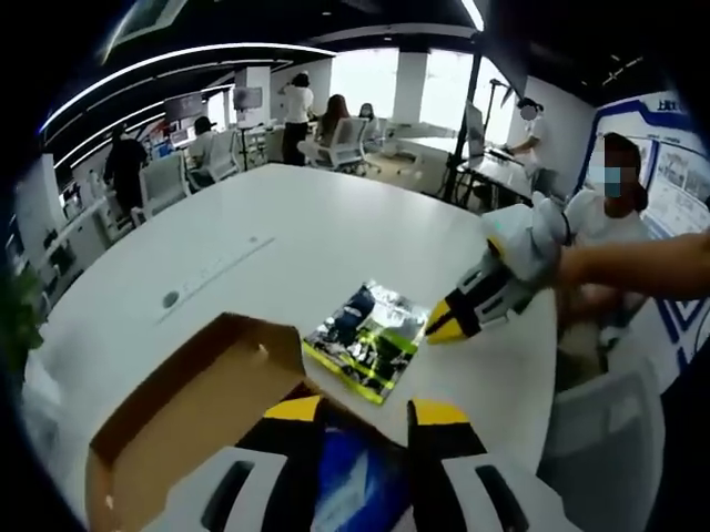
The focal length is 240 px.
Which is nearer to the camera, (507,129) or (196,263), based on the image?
(196,263)

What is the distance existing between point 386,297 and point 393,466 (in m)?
0.246

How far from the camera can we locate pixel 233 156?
6.501 feet

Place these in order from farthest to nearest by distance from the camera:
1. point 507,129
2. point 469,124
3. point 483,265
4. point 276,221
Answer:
point 507,129, point 469,124, point 276,221, point 483,265

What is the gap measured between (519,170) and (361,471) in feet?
4.995

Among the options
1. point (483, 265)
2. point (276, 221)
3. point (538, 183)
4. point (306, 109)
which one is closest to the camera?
point (483, 265)

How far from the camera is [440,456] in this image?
6.0 cm

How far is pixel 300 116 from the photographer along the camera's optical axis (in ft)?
7.401

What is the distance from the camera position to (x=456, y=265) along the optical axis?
1.414 ft

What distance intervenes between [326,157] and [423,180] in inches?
38.58

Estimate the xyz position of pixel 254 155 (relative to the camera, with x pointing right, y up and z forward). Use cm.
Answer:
(-203.6, 243.2, 336.4)

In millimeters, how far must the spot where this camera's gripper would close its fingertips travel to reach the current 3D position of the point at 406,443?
141

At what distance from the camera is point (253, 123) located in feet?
7.821

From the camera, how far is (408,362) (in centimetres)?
27.6

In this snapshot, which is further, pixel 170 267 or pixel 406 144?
pixel 406 144

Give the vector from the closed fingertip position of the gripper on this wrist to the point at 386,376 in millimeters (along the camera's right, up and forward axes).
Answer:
(25, -50, 135)

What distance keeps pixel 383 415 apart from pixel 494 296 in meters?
0.175

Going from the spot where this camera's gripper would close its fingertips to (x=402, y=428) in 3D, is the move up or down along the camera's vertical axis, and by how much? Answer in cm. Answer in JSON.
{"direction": "down", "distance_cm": 9.6}

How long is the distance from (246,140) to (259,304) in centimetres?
403.9

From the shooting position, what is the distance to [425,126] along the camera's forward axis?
10.798 ft

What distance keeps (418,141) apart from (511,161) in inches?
39.58

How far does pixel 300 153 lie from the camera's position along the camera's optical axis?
8.533ft

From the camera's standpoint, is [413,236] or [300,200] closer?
[413,236]

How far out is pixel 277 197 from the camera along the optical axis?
0.614 metres

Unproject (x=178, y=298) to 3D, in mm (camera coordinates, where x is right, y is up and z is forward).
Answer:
(-337, -15, 317)

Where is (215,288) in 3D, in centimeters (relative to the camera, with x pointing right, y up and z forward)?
(-25.9, 0.3, 34.1)

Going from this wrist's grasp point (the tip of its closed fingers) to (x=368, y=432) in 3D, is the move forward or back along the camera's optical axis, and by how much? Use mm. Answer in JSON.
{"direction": "forward", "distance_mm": 28}
